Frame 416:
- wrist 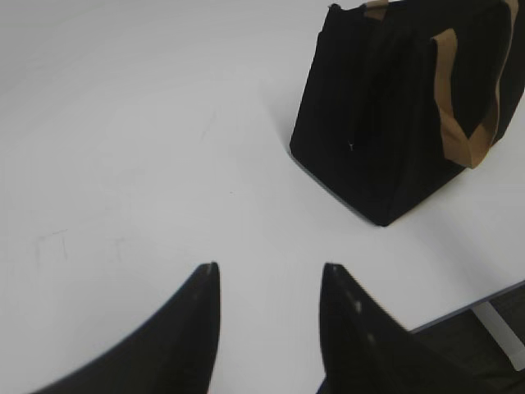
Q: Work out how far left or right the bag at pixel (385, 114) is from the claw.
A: Right: 10.5 cm.
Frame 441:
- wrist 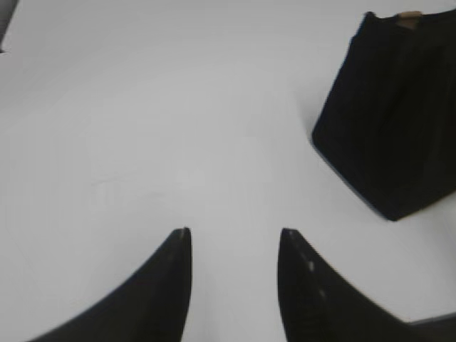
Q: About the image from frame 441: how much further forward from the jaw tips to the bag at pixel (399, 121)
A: Around 24.7 cm.
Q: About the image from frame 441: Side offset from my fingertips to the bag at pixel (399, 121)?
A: Right: 16.7 cm.
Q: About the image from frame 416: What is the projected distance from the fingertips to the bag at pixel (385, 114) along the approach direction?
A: Around 26.5 cm.
